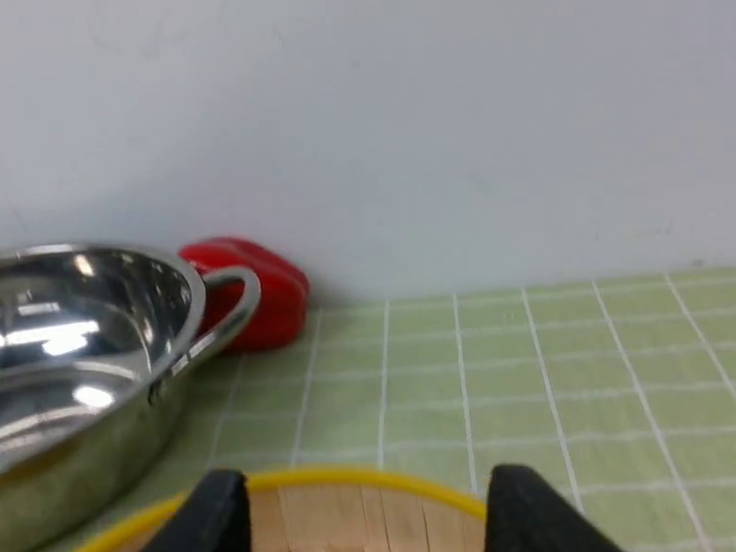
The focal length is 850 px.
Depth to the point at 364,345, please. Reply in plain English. The point at 364,345 lies at roughly 0.568 metres from the camera.
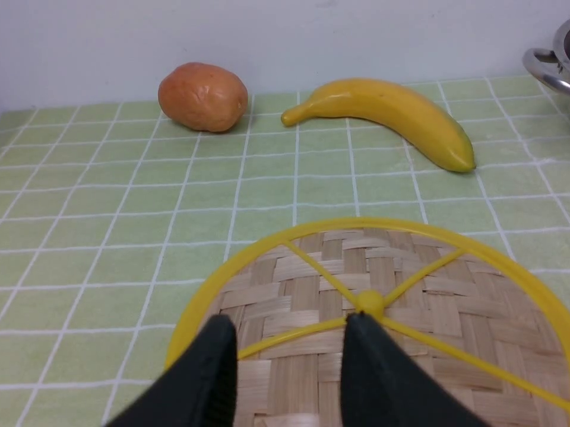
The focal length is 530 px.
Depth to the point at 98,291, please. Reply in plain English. The point at 98,291 lies at roughly 0.354 metres from the camera.
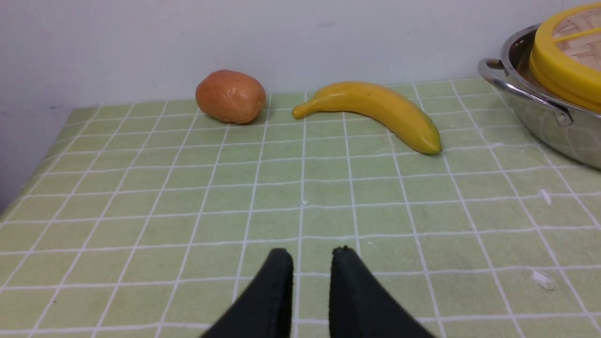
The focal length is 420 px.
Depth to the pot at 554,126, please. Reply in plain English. The pot at 554,126 lies at roughly 0.377 metres from the camera.
